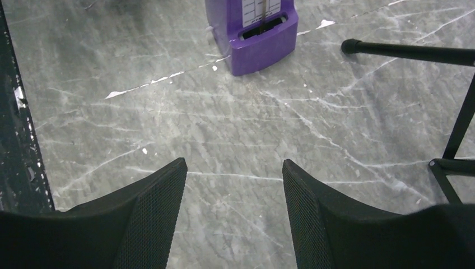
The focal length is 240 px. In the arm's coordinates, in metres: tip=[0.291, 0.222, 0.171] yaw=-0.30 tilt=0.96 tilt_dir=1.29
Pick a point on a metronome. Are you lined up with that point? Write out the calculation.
Metronome: pixel (252, 24)
Where the gripper would land if lowered vertically: (240, 159)
Gap right in the picture: about 0.015 m
Gap up in the picture: about 0.142 m
Picture right, in the arm's axes = (cos(yaw), sin(yaw)) = (cos(-0.30), sin(-0.30)) = (0.955, -0.296)
Picture up, in the arm's axes = (-sin(yaw), cos(yaw)) = (0.296, 0.955)
Move = gap right * picture right + gap up * picture up = 0.015 * (0.955, -0.296) + 0.142 * (0.296, 0.955) = (0.056, 0.131) m
New position = tip + move = (0.291, 0.222) + (0.056, 0.131) = (0.347, 0.353) m
Length of the move = sqrt(0.056^2 + 0.131^2) = 0.142 m
Lined up (within 0.02 m)? 0.142 >= 0.02, so no
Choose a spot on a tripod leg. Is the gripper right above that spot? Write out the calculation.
Tripod leg: pixel (452, 149)
Where the gripper would land if lowered vertically: (240, 159)
Gap right in the picture: about 0.241 m
Gap up in the picture: about 0.011 m
Picture right, in the arm's axes = (cos(yaw), sin(yaw)) = (cos(-0.30), sin(-0.30)) = (0.955, -0.296)
Picture up, in the arm's axes = (-sin(yaw), cos(yaw)) = (0.296, 0.955)
Move = gap right * picture right + gap up * picture up = 0.241 * (0.955, -0.296) + 0.011 * (0.296, 0.955) = (0.233, -0.061) m
New position = tip + move = (0.291, 0.222) + (0.233, -0.061) = (0.524, 0.161) m
Length of the move = sqrt(0.233^2 + (-0.061)^2) = 0.241 m
Lined up (within 0.02 m)? 0.241 >= 0.02, so no
